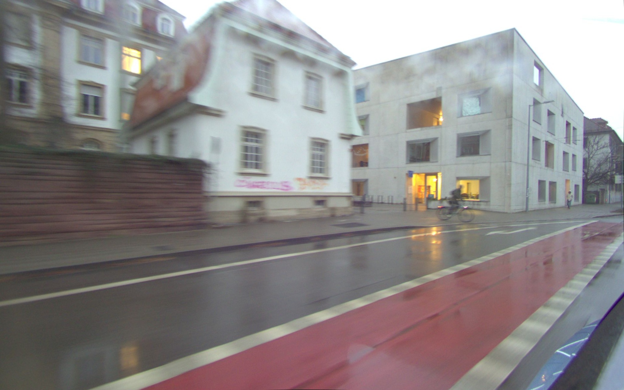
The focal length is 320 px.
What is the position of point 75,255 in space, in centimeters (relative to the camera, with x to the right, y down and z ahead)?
(-502, 134, 697)

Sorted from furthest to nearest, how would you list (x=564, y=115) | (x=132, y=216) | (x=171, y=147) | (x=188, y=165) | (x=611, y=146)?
(x=611, y=146) > (x=564, y=115) > (x=171, y=147) > (x=188, y=165) > (x=132, y=216)

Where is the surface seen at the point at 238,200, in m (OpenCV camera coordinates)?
(-2.83, 0.36, 13.11)

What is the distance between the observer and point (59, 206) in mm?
8638

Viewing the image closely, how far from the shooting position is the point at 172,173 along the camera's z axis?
34.7 ft

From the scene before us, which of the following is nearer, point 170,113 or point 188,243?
point 188,243

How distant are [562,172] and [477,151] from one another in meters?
12.3

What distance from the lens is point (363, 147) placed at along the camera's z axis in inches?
1411

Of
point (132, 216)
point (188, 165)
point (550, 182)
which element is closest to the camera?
point (132, 216)

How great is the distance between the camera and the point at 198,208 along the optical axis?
1120 centimetres

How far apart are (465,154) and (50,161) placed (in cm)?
2799

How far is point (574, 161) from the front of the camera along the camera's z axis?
38923 millimetres

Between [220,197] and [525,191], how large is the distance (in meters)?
25.1

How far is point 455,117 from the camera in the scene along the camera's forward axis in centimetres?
2779

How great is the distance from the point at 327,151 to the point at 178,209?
8351 mm

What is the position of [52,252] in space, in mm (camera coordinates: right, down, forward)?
(-5686, 1309, 7192)

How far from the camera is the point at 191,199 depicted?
11.0 metres

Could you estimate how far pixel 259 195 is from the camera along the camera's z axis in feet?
45.2

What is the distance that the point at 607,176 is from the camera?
47.4m

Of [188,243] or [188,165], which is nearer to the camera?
[188,243]

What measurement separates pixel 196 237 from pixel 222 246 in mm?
1546

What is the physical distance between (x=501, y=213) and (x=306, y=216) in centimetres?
1541

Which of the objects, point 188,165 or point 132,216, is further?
point 188,165
